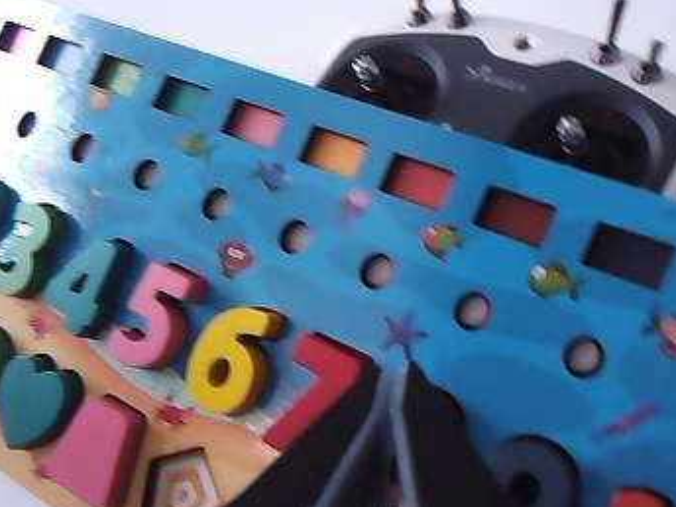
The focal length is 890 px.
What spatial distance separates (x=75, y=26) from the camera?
408 millimetres

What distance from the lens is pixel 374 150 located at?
0.311 meters

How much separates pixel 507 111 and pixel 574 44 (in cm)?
4.4

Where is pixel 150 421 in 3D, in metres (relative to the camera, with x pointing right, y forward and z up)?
(-0.067, 0.334, -0.060)

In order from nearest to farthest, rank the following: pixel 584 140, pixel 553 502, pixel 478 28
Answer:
pixel 553 502 < pixel 584 140 < pixel 478 28

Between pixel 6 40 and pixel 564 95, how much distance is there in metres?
0.262

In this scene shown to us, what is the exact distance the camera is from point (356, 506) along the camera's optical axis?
0.115 metres

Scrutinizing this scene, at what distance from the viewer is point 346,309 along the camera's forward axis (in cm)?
30.2

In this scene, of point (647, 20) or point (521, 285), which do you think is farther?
point (647, 20)

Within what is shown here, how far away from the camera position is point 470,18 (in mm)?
362

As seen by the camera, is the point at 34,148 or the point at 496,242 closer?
the point at 496,242

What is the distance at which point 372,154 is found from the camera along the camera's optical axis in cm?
31.1

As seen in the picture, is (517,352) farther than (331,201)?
No

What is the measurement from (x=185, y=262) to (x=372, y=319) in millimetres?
83

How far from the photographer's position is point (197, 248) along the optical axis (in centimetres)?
34.1

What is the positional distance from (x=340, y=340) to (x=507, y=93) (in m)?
0.110

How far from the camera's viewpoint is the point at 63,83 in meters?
0.401

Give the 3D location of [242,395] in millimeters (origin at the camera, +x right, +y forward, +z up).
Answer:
(-31, 307, -48)

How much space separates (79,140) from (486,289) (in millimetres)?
196

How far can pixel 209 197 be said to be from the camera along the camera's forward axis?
34.5 centimetres

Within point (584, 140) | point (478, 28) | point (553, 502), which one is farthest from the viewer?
point (478, 28)

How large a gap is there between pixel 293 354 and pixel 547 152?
0.364ft

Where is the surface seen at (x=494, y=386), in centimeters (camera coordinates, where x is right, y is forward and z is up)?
(4.7, 27.0, -4.1)
